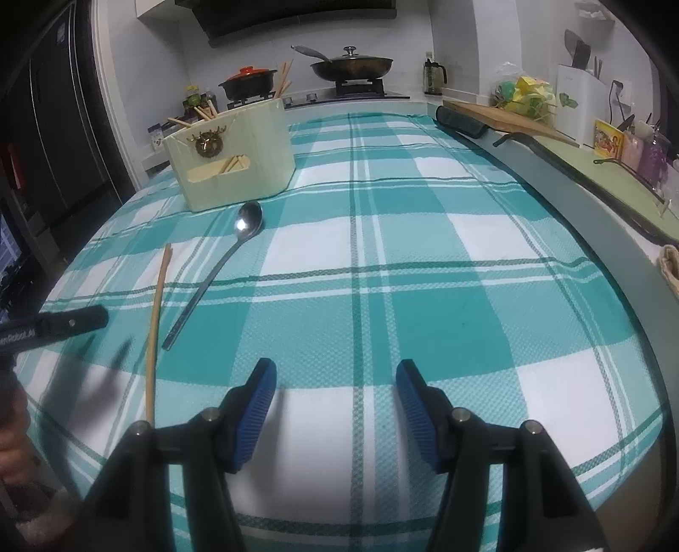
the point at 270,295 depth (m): 0.195
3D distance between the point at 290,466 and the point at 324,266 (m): 0.150
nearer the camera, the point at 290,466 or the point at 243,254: point at 290,466
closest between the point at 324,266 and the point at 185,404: point at 185,404
